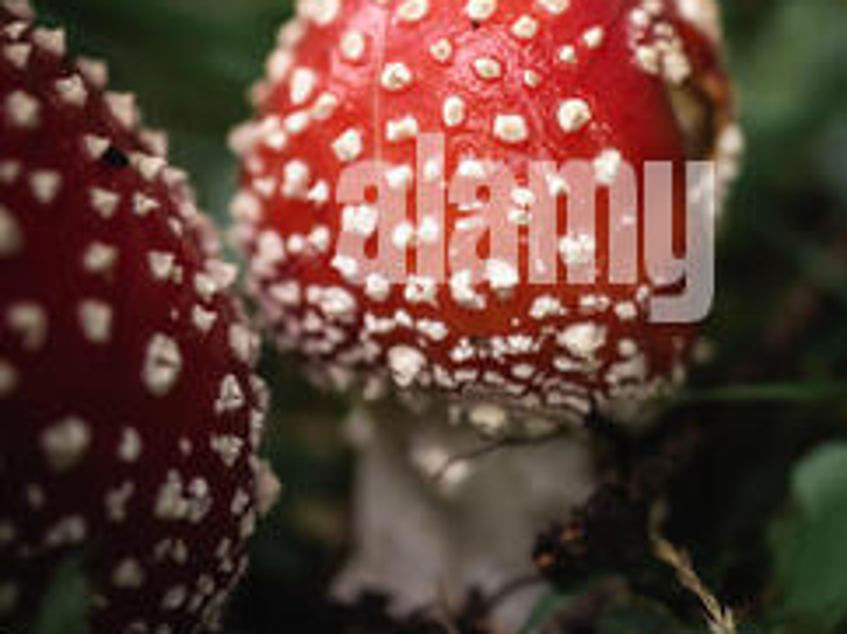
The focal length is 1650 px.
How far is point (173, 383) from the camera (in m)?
0.187
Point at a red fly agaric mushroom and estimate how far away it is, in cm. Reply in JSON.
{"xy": [474, 166], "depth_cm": 20.3}
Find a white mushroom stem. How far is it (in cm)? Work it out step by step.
Pixel: (453, 509)
Edge pixels: (351, 527), (593, 485)
Size in the image = √((593 − 351)² + (527 − 485)²) = 246 px
Real size ≈ 3.6 cm
Distance = focal length × real size ÷ size in the image = 1650 × 3.6 ÷ 246 = 24.1 cm
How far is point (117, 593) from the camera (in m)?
0.181
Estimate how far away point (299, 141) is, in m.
0.215
